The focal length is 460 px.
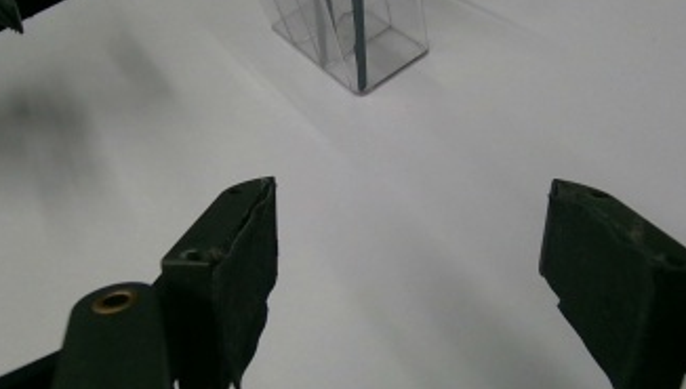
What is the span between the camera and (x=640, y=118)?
0.716ft

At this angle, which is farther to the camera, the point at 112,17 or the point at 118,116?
the point at 112,17

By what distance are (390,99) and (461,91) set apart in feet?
0.140

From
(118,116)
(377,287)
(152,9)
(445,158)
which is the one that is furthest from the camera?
(152,9)

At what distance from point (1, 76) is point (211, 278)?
482 millimetres

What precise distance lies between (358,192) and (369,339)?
77 millimetres

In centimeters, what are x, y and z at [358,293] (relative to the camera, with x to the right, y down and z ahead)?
(0.8, 4.5, 20.9)

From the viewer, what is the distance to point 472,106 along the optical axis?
0.253 meters

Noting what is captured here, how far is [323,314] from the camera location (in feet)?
0.684

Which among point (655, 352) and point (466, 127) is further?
point (466, 127)

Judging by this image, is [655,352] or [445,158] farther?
[445,158]

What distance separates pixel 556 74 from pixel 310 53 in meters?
0.156

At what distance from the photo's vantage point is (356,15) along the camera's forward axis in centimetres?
24.2

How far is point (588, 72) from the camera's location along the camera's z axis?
24.5cm

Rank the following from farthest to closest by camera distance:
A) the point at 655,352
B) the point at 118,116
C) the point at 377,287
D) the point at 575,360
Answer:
1. the point at 118,116
2. the point at 377,287
3. the point at 575,360
4. the point at 655,352

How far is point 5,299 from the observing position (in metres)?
0.272

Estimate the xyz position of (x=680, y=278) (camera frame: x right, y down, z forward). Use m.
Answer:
(0.048, 0.012, 0.063)

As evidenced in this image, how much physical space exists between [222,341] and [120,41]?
421 mm

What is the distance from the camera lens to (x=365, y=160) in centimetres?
25.3

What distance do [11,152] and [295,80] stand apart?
0.228 m

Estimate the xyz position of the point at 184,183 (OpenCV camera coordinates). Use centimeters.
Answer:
(-9.6, -0.7, 28.4)

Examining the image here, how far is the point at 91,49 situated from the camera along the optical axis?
0.418 meters

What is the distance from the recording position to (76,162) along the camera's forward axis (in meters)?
0.328
